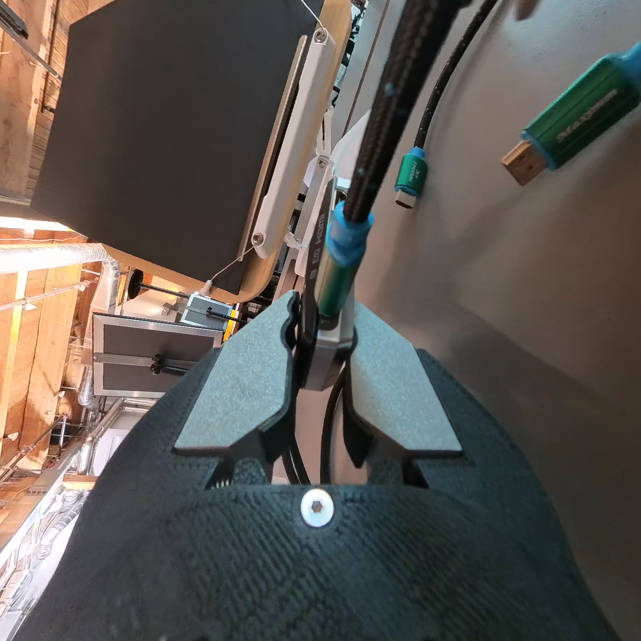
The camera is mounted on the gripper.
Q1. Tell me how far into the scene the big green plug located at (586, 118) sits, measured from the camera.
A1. 9.1 cm

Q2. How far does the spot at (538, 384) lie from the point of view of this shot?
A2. 9.6 cm

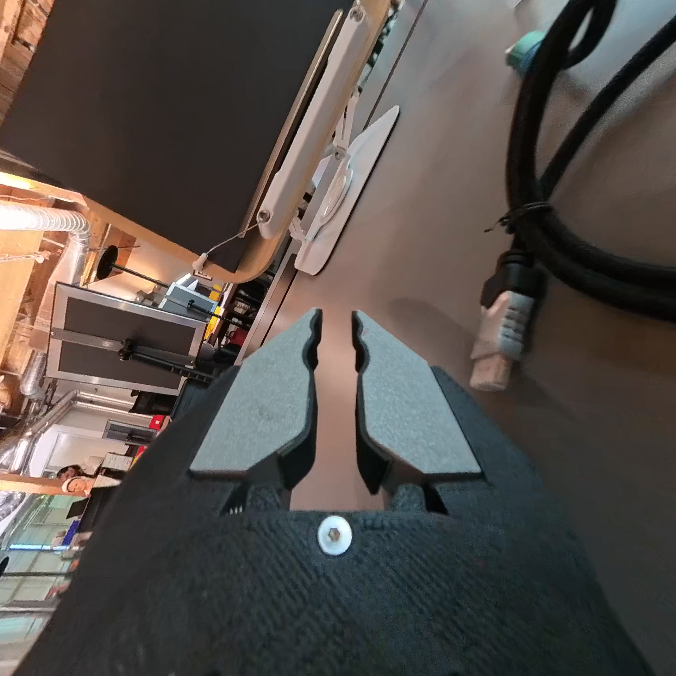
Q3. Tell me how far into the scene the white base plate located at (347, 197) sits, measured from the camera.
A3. 37.2 cm

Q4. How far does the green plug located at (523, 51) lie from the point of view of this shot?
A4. 16.1 cm

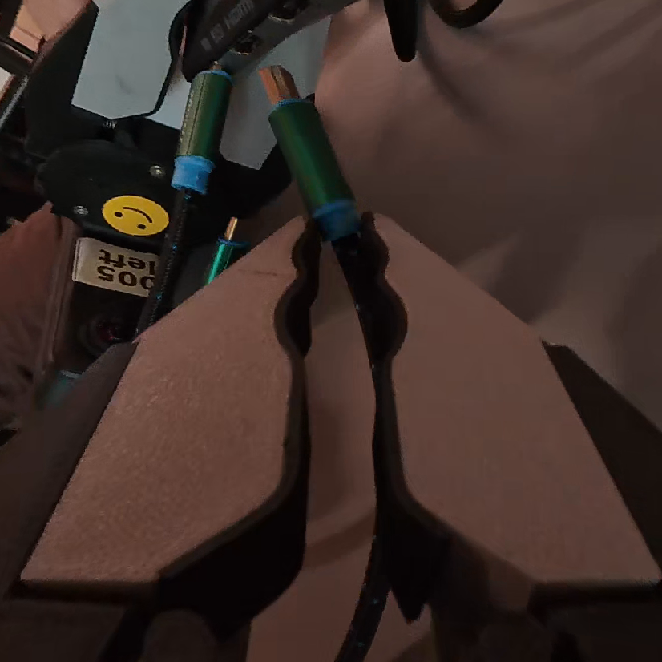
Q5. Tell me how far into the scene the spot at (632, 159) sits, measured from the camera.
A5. 17.4 cm

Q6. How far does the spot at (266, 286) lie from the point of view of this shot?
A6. 10.8 cm

